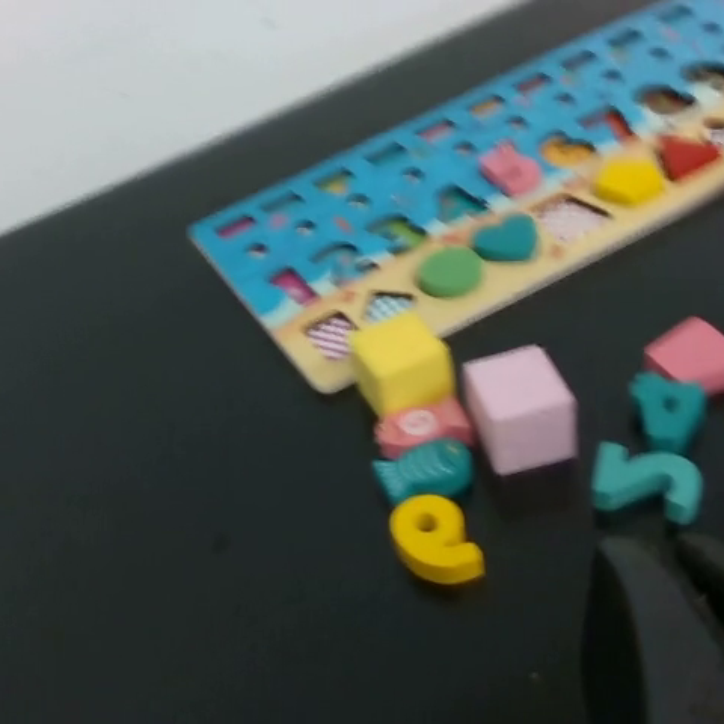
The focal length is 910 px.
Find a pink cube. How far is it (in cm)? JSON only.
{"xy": [521, 408], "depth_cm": 37.5}
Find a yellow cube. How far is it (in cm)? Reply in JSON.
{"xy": [400, 364], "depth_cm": 41.1}
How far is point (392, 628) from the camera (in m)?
0.354
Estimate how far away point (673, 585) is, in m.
0.098
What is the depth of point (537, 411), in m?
0.374
